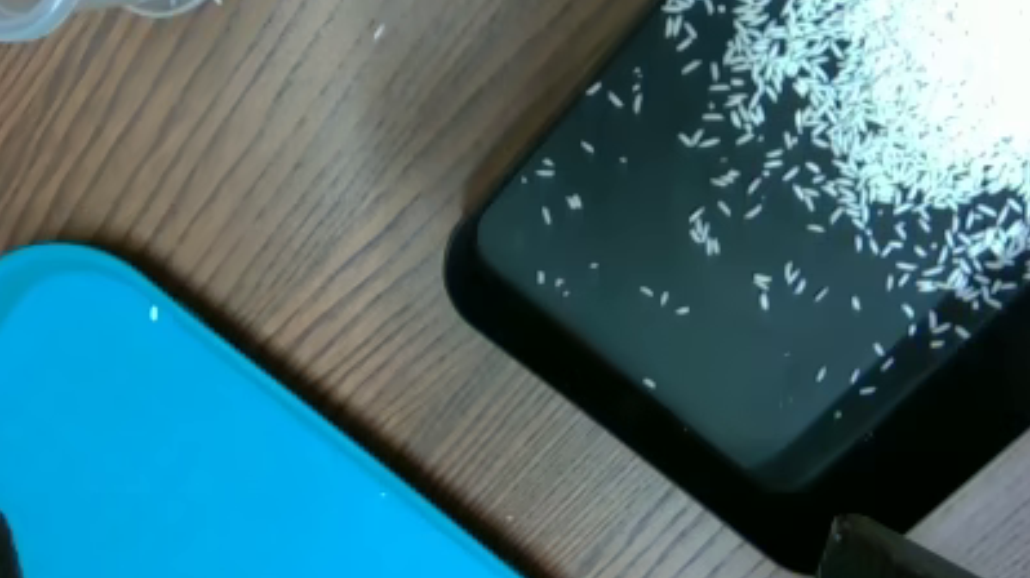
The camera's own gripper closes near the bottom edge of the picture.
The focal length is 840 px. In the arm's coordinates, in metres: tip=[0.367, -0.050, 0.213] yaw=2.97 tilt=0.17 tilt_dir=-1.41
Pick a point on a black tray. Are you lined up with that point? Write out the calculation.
Black tray: pixel (889, 452)
Where the gripper would land: (450, 185)
Error right in the picture ≈ 0.166 m
Error up in the picture ≈ -0.096 m
Picture right, in the arm's axes = (cos(yaw), sin(yaw)) = (cos(2.97), sin(2.97)) = (-0.985, 0.171)
Picture up, in the arm's axes = (-sin(yaw), cos(yaw)) = (-0.171, -0.985)
Move = error right × picture right + error up × picture up = 0.166 × (-0.985, 0.171) + (-0.096) × (-0.171, -0.985) = (-0.147, 0.123) m
Target = tip + move = (0.367, -0.050) + (-0.147, 0.123) = (0.220, 0.073) m
Length of the move = √((-0.147)² + 0.123²) = 0.192 m
Lined up (within 0.02 m)? 0.192 ≥ 0.02, so no
